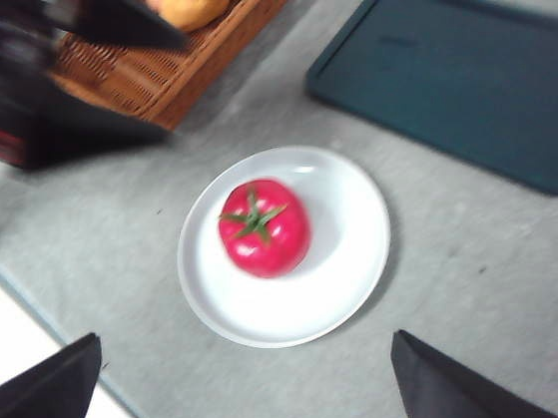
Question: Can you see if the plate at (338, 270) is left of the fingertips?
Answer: No.

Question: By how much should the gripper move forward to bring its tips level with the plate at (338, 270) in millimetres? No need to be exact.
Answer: 235 millimetres along the approach axis.

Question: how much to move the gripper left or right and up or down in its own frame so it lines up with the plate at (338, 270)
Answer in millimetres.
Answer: Move the gripper 77 millimetres right and 89 millimetres down.

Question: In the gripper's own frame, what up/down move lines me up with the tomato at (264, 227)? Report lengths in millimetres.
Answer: Shift 45 millimetres down.

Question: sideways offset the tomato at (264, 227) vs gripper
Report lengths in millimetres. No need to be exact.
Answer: Should be 13 millimetres right.

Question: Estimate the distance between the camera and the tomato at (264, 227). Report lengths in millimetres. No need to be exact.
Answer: It's about 343 millimetres away.

